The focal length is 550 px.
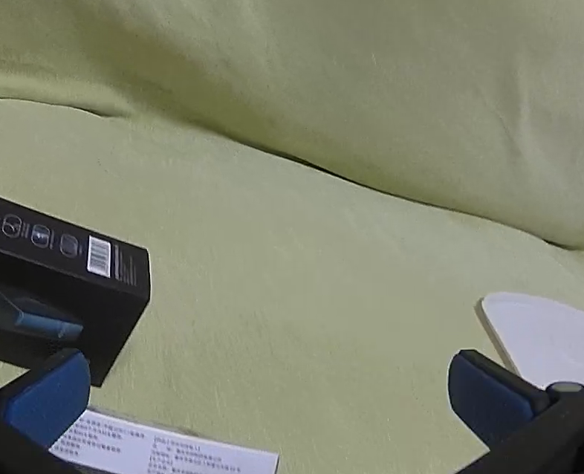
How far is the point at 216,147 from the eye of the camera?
24.26 inches

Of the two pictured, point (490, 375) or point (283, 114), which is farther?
point (283, 114)

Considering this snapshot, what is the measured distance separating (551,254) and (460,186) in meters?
0.20

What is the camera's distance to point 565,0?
0.61m

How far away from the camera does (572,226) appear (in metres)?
0.80

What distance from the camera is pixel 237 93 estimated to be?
596mm

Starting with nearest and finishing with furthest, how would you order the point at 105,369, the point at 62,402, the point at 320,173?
the point at 62,402 → the point at 105,369 → the point at 320,173

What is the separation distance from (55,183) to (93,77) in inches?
7.28

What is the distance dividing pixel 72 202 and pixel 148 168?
0.353 feet

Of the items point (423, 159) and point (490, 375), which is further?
point (423, 159)

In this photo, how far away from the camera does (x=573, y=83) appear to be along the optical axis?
2.158 ft

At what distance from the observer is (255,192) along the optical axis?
56.0 centimetres

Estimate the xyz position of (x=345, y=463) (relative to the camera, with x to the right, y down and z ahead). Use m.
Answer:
(0.032, 0.135, 0.311)

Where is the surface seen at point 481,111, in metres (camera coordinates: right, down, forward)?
(0.236, -0.153, 0.648)

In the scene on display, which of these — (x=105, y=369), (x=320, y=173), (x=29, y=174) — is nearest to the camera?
(x=105, y=369)

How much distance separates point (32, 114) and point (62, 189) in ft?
0.47

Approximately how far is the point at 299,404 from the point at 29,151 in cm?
32.5

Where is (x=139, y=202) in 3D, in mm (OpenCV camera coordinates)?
(-130, -29, 461)

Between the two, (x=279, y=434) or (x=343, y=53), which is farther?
(x=343, y=53)

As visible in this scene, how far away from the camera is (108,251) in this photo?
280mm

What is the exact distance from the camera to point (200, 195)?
512 mm

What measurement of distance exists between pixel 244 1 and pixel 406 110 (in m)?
0.23

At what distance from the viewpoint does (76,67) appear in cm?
55.2
